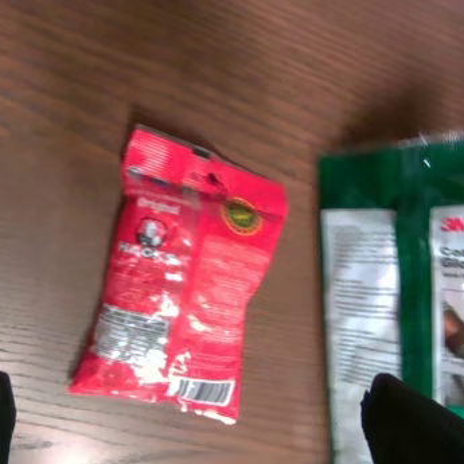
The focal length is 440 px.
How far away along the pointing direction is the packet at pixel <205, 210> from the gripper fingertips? about 17.6 centimetres
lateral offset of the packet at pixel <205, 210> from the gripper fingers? 1.2 centimetres to the right
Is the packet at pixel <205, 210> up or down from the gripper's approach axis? down
